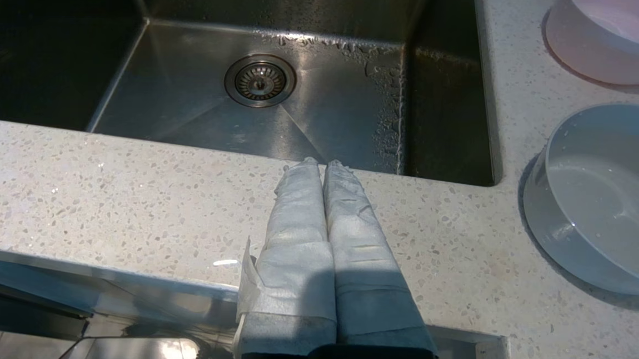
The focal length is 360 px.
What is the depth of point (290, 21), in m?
0.601
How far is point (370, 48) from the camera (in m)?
0.603
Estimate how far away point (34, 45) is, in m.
0.427
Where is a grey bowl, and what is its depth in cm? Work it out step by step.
Location: (580, 192)
Edge pixels: (580, 111), (580, 278)
Apparent span = 278 - 111 = 167 px
True span ≈ 10.3 cm
Depth = focal length × true span / apparent span = 360 × 10.3 / 167 = 22.2 cm
